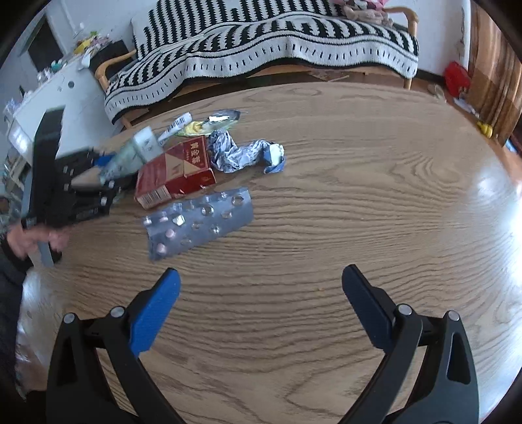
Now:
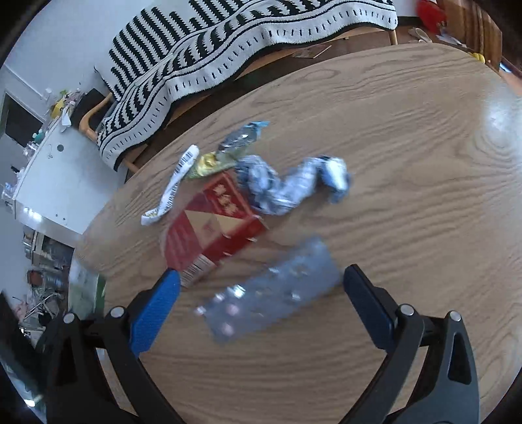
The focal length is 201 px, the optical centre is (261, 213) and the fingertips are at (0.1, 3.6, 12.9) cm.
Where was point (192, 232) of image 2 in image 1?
[164, 168]
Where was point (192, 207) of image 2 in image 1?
[171, 152]
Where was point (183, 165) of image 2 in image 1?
[174, 127]
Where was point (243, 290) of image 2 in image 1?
[183, 220]
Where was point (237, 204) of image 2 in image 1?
[201, 158]
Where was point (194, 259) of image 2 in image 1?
[158, 187]
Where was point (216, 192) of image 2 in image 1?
[191, 147]
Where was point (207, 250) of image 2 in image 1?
[168, 183]
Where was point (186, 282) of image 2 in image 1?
[146, 205]
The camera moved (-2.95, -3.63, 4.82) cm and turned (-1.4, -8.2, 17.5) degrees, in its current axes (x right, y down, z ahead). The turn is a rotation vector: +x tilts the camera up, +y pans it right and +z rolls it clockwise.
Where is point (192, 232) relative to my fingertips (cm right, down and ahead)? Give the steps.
Match in image 1: (164, 168)
Lens distortion: noticeable, but triangulation still works here
With the camera's turn undone = (164, 168) rotated by (1.4, 8.2, -17.5) degrees = (188, 191)
Parallax in y = 191 - 232 = -41 px
Pixels from centre = 191 - 213 = -22 px
Depth = (focal length * move down - pixels from centre * move ahead) / parallax = (201 * (-3.63) - (-22) * 4.82) / (-41) = (-729.63 - (-106.04)) / (-41) = -623.59 / (-41) = 15.2 cm
Right of the camera ≈ -5.5 cm
Down from the camera ≈ 1.5 cm
From the fingertips = (right, down, depth) - fingertips = (-5.5, 1.5, 15.2) - (0.1, 3.6, 12.9) = (-5.6, -2.1, 2.3) cm
Would closing now pinch that exact spot? no
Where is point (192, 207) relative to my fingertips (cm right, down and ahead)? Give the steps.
Match in image 1: (171, 152)
Lens distortion: too large to triangulate
Estimated depth ≈ 16.2 cm
Right of the camera ≈ -5.8 cm
Down from the camera ≈ -0.5 cm
From the fingertips = (right, down, depth) - fingertips = (-5.8, -0.5, 16.2) - (0.1, 3.6, 12.9) = (-5.9, -4.1, 3.3) cm
Would closing now pinch that exact spot? no
